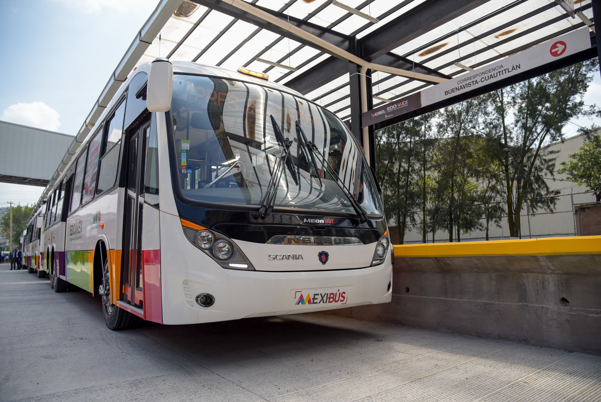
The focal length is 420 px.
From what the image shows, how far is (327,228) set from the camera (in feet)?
13.1

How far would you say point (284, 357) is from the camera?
12.7 ft

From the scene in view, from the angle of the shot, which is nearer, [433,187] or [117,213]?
[117,213]

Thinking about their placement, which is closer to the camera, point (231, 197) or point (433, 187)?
point (231, 197)

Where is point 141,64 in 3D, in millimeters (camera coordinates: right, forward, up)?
(-1818, 4816, 1561)

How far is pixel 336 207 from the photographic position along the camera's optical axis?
13.8 ft

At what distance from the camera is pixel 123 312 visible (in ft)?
16.5

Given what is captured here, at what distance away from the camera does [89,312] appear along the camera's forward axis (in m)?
7.14

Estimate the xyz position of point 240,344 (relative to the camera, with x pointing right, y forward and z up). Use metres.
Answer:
(-0.63, 4.39, -1.49)

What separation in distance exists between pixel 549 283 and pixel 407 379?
5.75 feet

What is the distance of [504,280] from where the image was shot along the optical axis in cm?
423

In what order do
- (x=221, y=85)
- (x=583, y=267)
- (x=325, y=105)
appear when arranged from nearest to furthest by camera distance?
1. (x=583, y=267)
2. (x=221, y=85)
3. (x=325, y=105)

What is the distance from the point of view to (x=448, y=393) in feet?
9.41

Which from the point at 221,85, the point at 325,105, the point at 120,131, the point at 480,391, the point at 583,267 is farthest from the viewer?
the point at 325,105

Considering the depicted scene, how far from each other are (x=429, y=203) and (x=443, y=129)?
144 inches

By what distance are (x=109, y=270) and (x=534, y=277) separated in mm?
4633

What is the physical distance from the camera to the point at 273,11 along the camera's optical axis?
36.7 ft

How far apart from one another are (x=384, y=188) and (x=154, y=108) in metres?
18.9

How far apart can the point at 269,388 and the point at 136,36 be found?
9973 millimetres

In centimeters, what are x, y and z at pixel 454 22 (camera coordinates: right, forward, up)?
(432, 1184, 502)

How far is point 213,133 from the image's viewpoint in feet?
13.0

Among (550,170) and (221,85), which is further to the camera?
(550,170)

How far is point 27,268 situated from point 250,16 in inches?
1241
